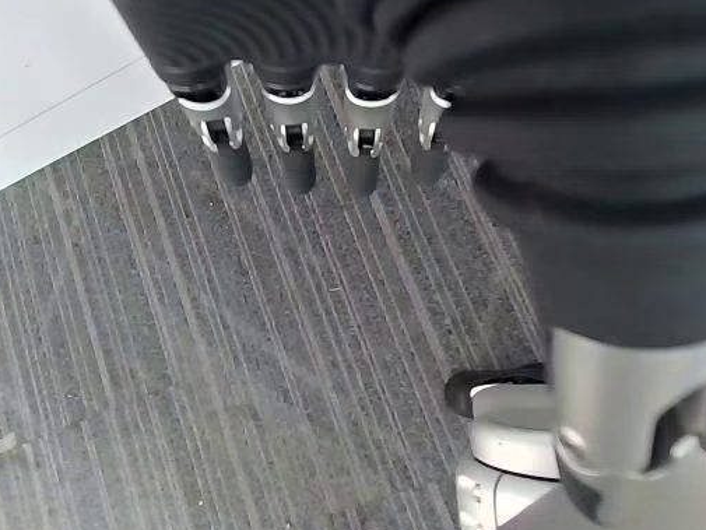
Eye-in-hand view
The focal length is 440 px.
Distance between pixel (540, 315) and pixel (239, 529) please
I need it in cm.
64.2 cm

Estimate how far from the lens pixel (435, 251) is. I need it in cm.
56.6 cm

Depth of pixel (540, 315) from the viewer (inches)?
2.9 in

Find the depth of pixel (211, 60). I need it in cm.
9.4 cm

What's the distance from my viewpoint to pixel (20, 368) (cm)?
69.2 cm

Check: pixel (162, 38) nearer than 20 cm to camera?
yes

